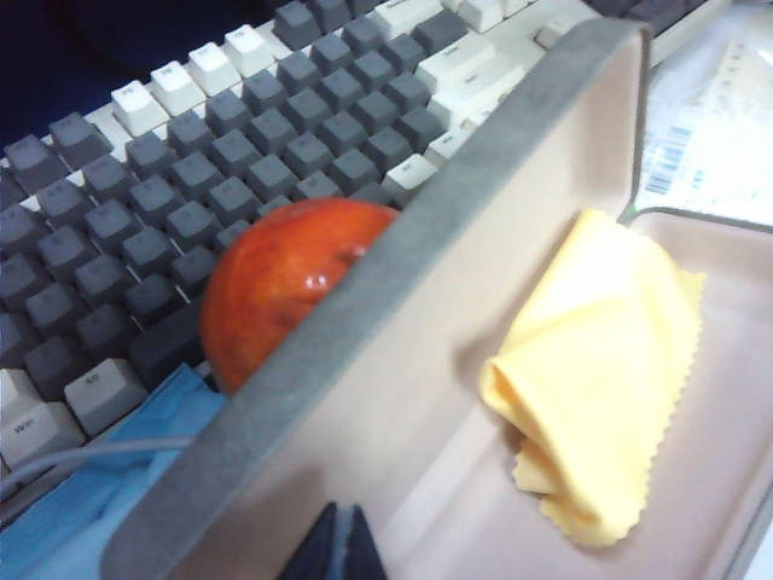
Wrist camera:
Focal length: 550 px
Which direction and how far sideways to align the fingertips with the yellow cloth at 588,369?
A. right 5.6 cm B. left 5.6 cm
A

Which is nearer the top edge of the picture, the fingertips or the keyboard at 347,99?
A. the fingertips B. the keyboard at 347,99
B

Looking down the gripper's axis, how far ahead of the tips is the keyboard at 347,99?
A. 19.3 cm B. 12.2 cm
A

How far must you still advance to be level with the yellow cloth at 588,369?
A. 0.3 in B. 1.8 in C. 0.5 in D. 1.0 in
B

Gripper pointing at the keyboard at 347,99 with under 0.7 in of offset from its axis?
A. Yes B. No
B

